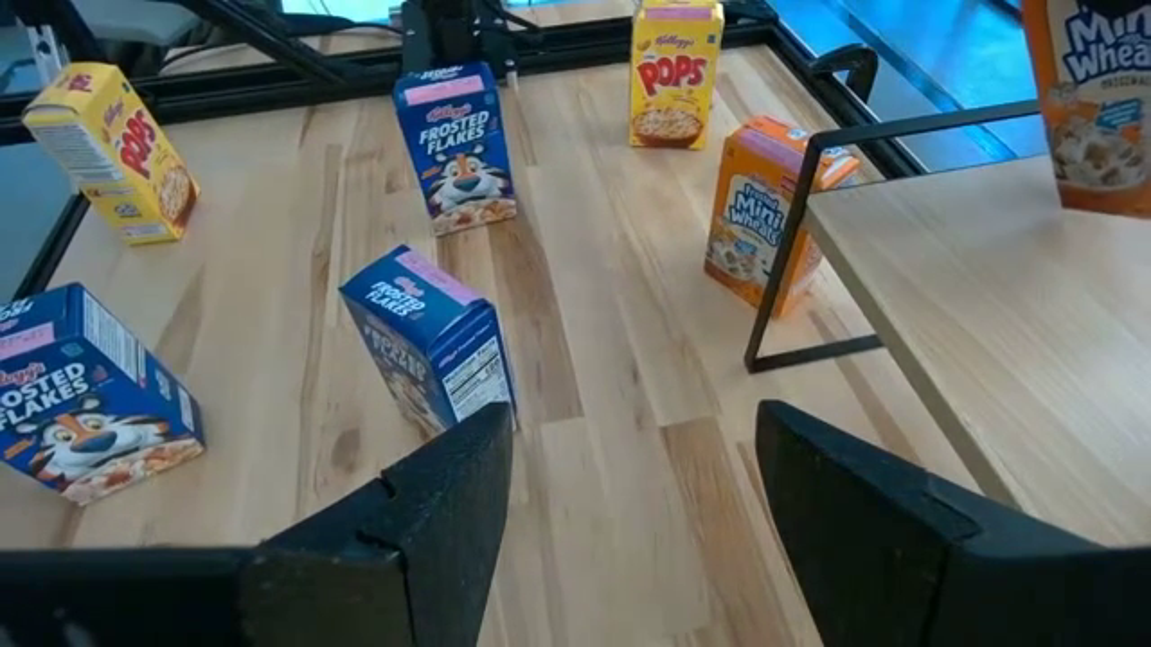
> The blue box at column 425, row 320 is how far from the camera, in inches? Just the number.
10.9
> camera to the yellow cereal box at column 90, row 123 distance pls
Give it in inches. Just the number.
16.5
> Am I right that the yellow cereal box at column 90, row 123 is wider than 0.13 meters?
no
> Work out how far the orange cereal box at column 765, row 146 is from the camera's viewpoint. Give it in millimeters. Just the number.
358
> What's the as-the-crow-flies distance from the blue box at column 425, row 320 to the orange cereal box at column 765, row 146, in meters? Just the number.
0.230
